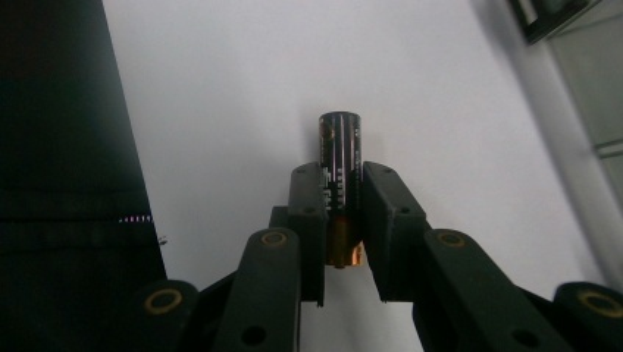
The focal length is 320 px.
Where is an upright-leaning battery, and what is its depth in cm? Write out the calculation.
Position in the image: (340, 123)
Opposite edges: (339, 112), (345, 265)
Apparent size = √((345 - 339)² + (265 - 112)²) = 153 px
Actual size ≈ 4.5 cm
Distance from the camera = focal length × actual size / apparent size = 320 × 4.5 / 153 = 9.4 cm
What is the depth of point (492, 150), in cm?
12.2
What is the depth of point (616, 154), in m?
0.110
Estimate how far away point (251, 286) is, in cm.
5.7
